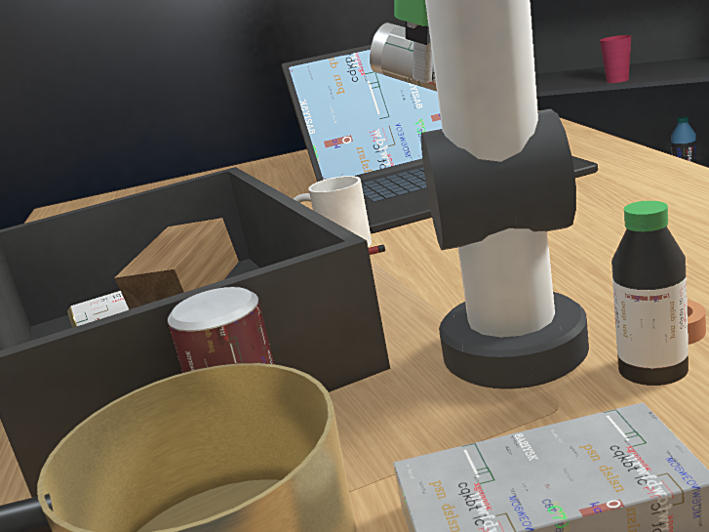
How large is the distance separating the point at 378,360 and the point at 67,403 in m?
0.25

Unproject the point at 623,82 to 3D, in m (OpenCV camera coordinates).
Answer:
(0.714, -0.487, 2.090)

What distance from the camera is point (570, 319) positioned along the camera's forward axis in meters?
0.64

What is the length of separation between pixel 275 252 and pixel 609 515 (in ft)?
1.75

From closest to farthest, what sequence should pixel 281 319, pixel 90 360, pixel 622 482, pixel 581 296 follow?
pixel 622 482
pixel 90 360
pixel 281 319
pixel 581 296

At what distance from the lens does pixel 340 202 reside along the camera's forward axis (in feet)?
3.13

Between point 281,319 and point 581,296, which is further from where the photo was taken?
point 581,296

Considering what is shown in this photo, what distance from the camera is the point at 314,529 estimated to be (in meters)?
0.42

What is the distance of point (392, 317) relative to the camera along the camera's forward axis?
2.569 ft

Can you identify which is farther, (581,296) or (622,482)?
(581,296)

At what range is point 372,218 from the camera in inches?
41.71

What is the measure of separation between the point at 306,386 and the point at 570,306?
26.5cm

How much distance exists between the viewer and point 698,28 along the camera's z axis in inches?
86.85

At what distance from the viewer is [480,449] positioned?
495 millimetres

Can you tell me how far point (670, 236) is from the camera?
563 mm

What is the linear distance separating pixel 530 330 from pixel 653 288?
10.5cm

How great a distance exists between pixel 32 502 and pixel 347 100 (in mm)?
951

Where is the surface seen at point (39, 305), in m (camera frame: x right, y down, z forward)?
(-0.370, 0.046, 0.931)

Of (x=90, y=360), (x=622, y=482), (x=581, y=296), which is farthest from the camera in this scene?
(x=581, y=296)

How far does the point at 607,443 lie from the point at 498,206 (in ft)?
0.62

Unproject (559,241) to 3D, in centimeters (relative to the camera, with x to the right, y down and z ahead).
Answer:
(23.2, -2.8, 89.3)

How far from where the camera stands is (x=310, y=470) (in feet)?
1.36
